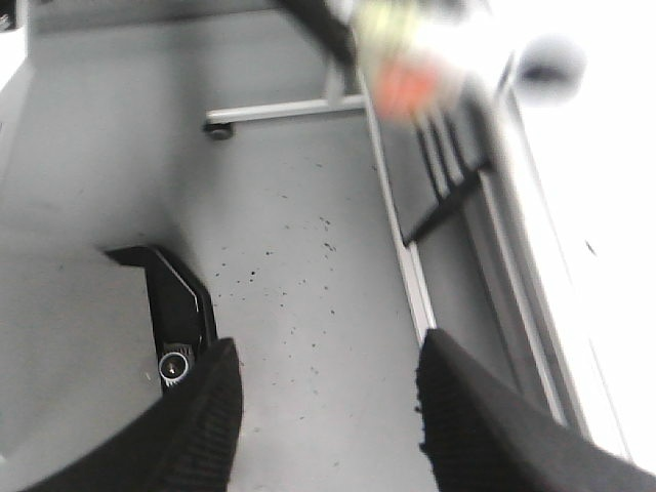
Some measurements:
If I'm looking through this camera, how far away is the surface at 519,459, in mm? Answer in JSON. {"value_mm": 67}
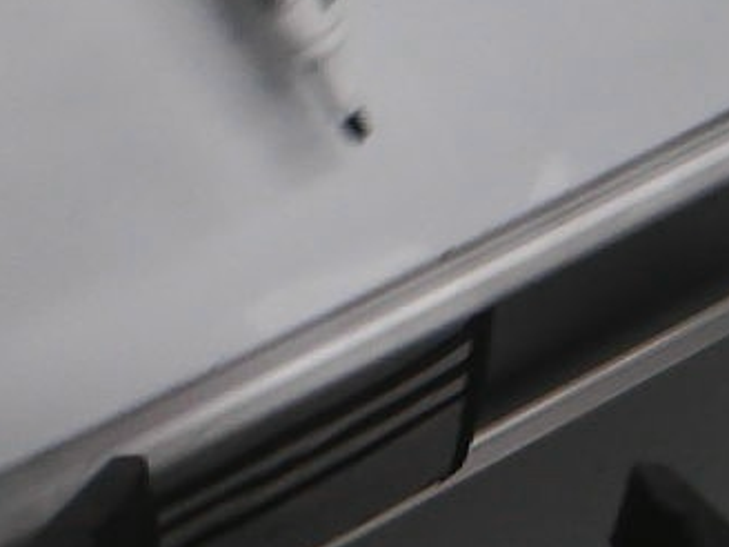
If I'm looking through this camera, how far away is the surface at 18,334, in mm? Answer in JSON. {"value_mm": 223}
